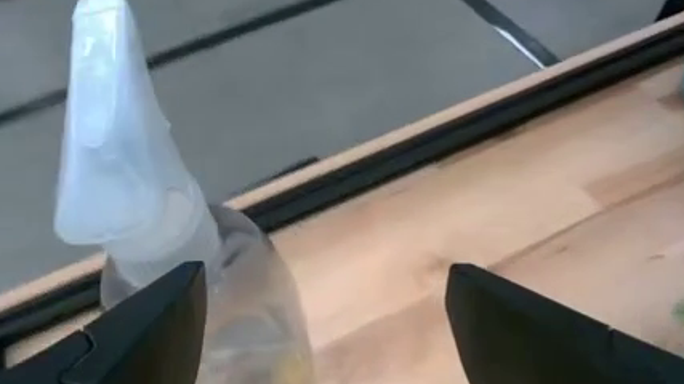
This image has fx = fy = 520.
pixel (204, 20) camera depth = 200 cm
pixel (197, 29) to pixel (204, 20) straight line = 6 cm
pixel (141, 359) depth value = 7 cm
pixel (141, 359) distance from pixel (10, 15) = 257 cm
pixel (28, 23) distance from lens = 204 cm
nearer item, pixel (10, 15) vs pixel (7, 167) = pixel (7, 167)
